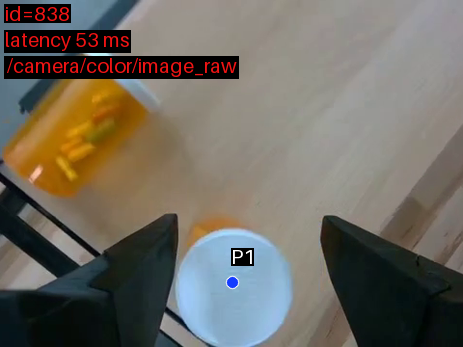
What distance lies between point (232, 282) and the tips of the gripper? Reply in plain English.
I'd put it at 0.021 meters.
